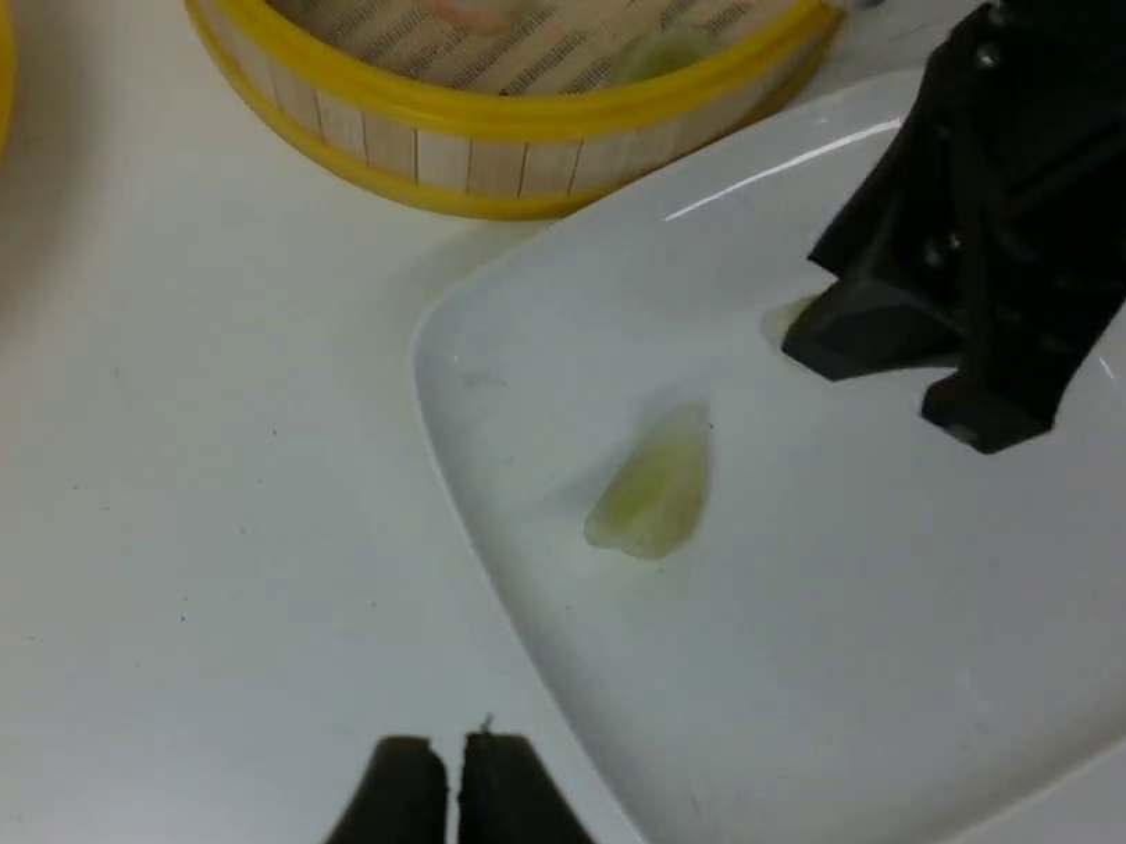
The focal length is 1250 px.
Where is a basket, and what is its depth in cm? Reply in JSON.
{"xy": [473, 123], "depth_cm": 38.6}
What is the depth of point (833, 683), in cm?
41.7
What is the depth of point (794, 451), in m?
0.43
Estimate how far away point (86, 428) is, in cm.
43.4
